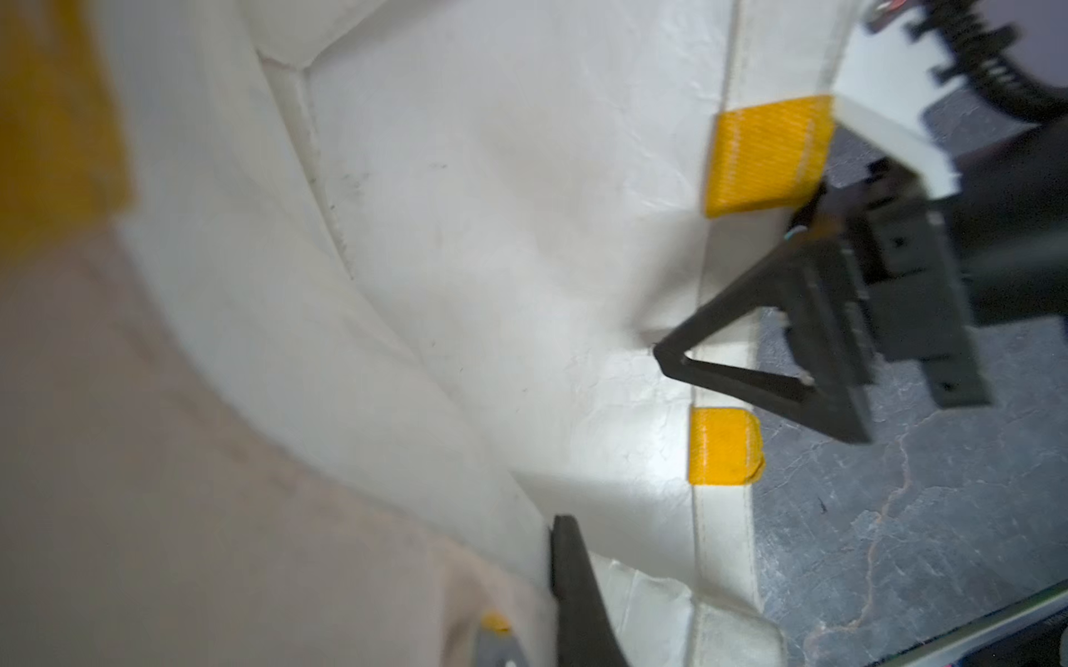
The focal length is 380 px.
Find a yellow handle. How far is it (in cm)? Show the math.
Position in the image: (762, 162)
Endpoints: (761, 105), (774, 207)
Apparent span = √((774 - 761)² + (207 - 105)²) = 103 px
Physical span ≈ 3.7 cm
Depth = focal length × physical span / apparent span = 380 × 3.7 / 103 = 13.7 cm
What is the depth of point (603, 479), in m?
0.186
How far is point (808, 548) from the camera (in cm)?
30.6
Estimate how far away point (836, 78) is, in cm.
12.7
